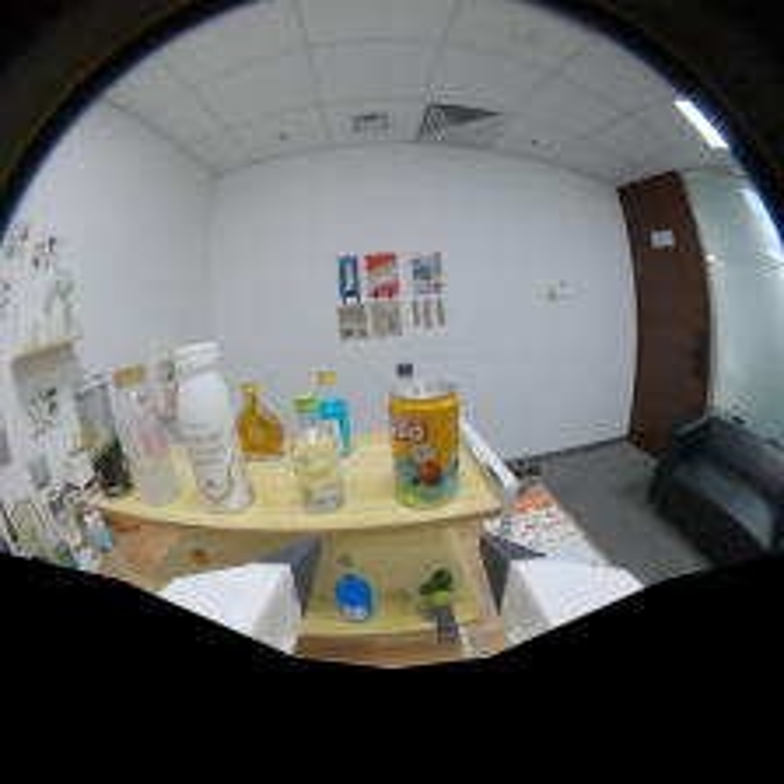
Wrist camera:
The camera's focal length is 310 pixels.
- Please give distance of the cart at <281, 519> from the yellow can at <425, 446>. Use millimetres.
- Around 134 millimetres
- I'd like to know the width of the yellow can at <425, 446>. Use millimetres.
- Around 47 millimetres
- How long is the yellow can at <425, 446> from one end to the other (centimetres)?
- Around 9.9 centimetres
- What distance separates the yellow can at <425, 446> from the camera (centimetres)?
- Around 21.9 centimetres
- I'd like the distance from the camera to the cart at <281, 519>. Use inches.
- Around 9.0 inches
